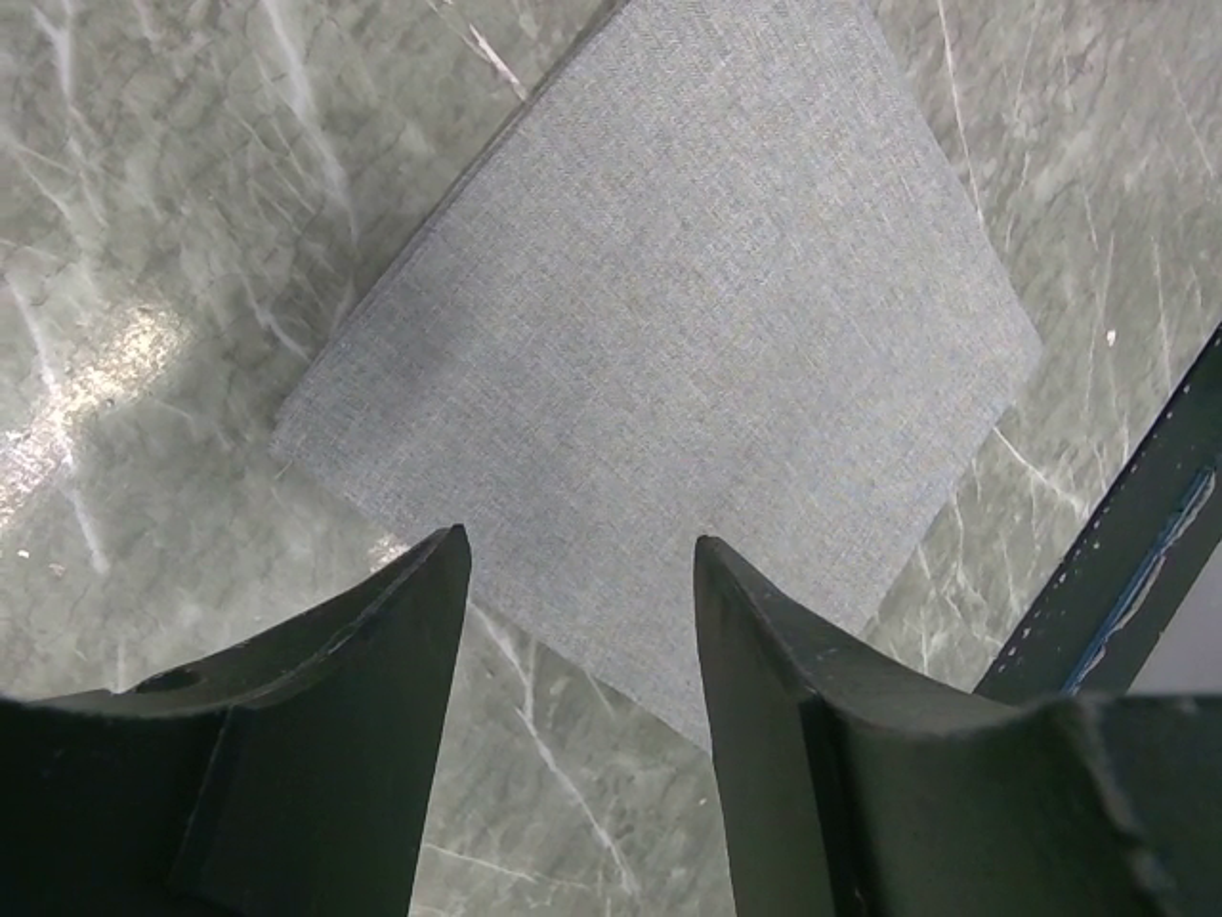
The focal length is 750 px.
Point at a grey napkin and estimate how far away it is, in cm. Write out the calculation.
Position in the image: (711, 304)
Edge pixels: (497, 611), (904, 90)
Apparent size = √((904 − 497)² + (611 − 90)²) = 661 px
True size ≈ 26.7 cm
Depth = focal length × true size ÷ apparent size = 750 × 26.7 ÷ 661 = 30.3 cm
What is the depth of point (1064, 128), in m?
0.356
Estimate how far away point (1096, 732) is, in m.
0.032
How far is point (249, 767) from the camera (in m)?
0.063
